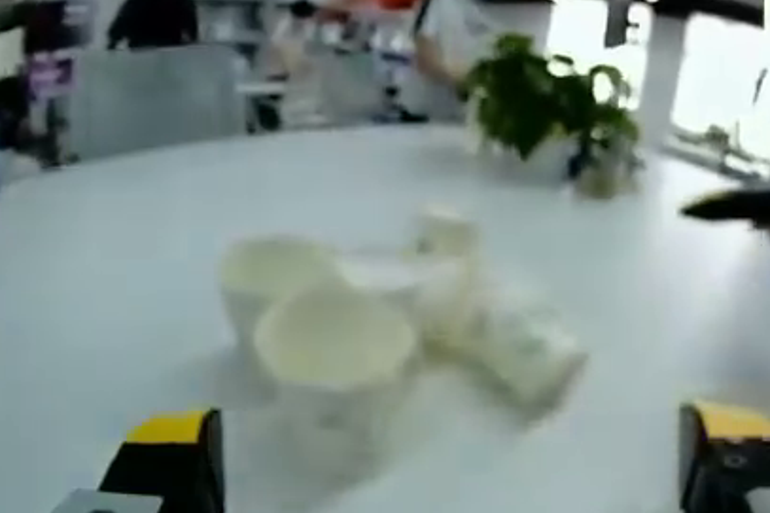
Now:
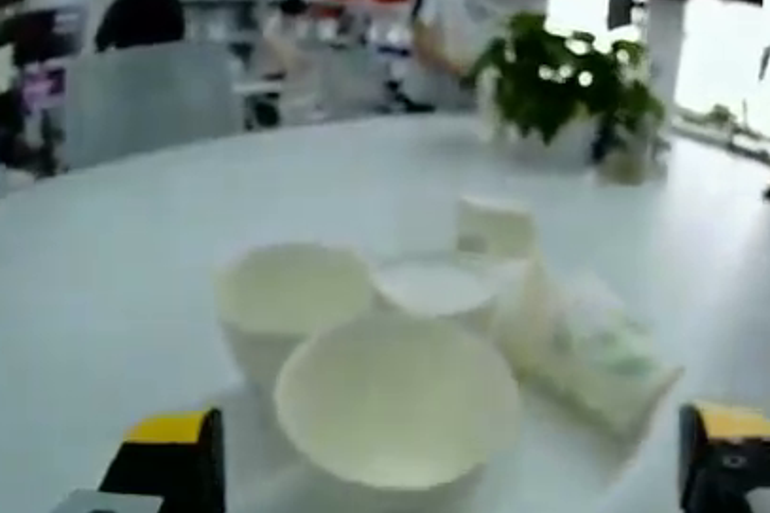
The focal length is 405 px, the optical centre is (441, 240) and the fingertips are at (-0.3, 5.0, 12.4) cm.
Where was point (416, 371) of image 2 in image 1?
[352, 327]
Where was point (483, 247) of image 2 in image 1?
[431, 248]
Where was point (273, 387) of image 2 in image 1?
[254, 334]
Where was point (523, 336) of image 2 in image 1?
[451, 318]
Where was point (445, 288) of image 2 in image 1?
[386, 275]
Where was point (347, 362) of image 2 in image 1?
[310, 317]
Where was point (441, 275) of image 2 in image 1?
[387, 264]
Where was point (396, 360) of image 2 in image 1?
[340, 319]
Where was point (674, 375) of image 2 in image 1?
[577, 359]
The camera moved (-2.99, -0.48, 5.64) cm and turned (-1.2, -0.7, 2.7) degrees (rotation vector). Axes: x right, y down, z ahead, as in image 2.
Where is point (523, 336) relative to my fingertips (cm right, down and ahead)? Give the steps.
Match in image 1: (451, 318)
Lens distortion: small
Corrected for the turn = (451, 318) rotated by (1.2, 0.7, -2.7) degrees = (459, 309)
Disparity in x = 459 - 523 = -64 px
Pixels from centre = 459 - 441 = 18 px
Depth = (focal length × move right - pixels from centre × move ahead) / disparity = (405 × (-2.99) - 18 × 5.64) / (-64) = (-1210.95 - 101.52) / (-64) = -1312.47 / (-64) = 20.5 cm
Right of the camera ≈ 4.3 cm
Down from the camera ≈ 5.0 cm
Offset = (right, down, depth) - fingertips = (4.3, 5.0, 20.5) - (-0.3, 5.0, 12.4) = (4.6, 0.0, 8.1) cm
Between the fingers? no
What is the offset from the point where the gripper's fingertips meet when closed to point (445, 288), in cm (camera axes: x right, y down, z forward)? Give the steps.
Match in image 1: (386, 275)
Lens distortion: small
Corrected for the turn = (386, 275) rotated by (1.2, 0.7, -2.7) degrees = (393, 269)
Disparity in x = 393 - 445 = -52 px
Pixels from centre = 393 - 441 = -48 px
Depth = (focal length × move right - pixels from centre × move ahead) / disparity = (405 × (-2.99) - (-48) × 5.64) / (-52) = (-1210.95 - (-270.72)) / (-52) = -940.23 / (-52) = 18.1 cm
Right of the camera = (x - centre x) × depth / focal length = (445 - 441) × 18.1 / 405 = 0.2 cm
Down from the camera = (y - centre y) × depth / focal length = (288 - 240) × 18.1 / 405 = 2.1 cm
Offset = (right, down, depth) - fingertips = (0.2, 2.1, 18.1) - (-0.3, 5.0, 12.4) = (0.5, -2.9, 5.7) cm
Between the fingers? no
